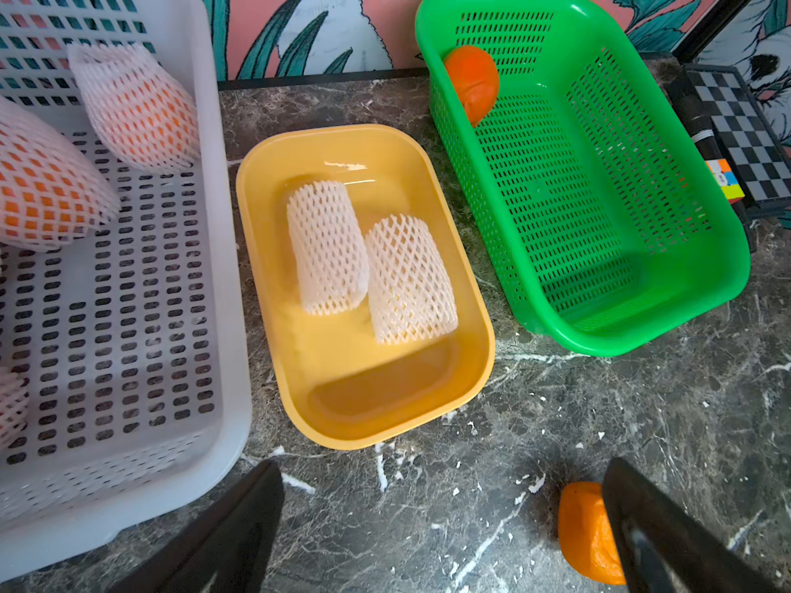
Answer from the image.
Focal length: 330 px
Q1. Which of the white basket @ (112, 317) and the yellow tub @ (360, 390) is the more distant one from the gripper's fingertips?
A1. the white basket

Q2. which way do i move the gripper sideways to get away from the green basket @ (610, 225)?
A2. left

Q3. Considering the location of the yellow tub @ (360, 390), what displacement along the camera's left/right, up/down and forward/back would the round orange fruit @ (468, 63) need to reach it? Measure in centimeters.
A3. 10.1 cm left, then 30.6 cm down, then 5.8 cm back

